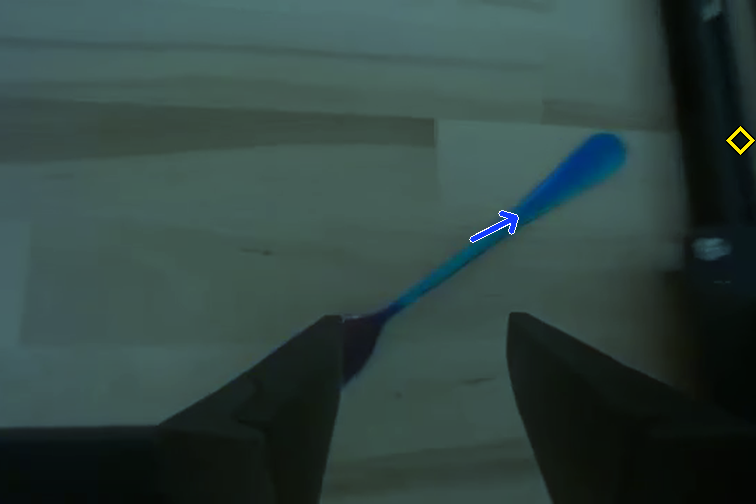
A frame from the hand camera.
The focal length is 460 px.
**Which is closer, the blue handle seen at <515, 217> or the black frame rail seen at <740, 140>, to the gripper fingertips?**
blue handle

